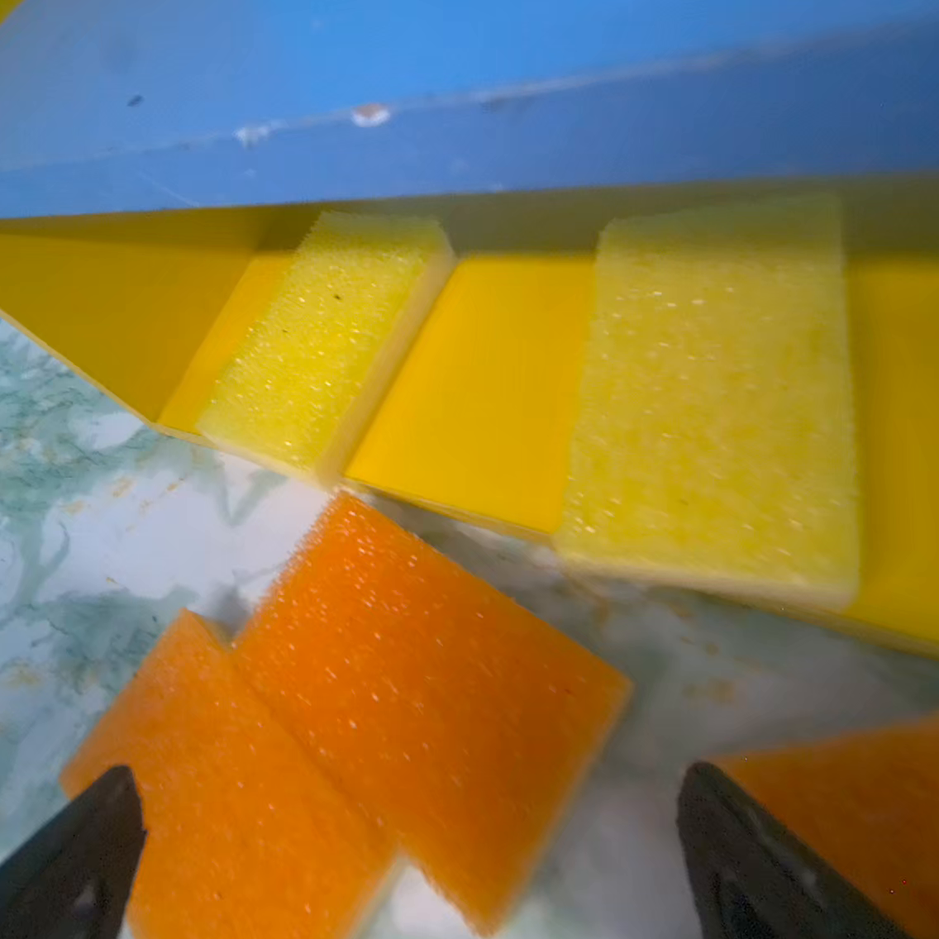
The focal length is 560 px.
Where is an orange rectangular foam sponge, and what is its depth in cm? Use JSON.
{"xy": [449, 706], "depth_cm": 15.6}
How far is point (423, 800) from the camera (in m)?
0.148
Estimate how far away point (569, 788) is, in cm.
13.8
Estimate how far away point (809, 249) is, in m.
0.161
